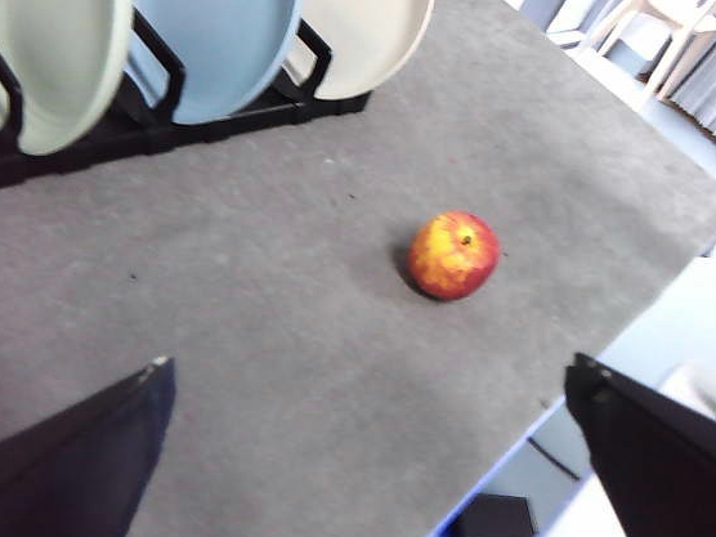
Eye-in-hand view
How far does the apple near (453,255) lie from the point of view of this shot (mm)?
462
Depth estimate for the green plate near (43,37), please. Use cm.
42.3
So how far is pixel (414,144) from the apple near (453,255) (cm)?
21.9
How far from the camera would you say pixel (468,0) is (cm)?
94.4
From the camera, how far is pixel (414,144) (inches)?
25.2
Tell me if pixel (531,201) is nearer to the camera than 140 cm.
yes
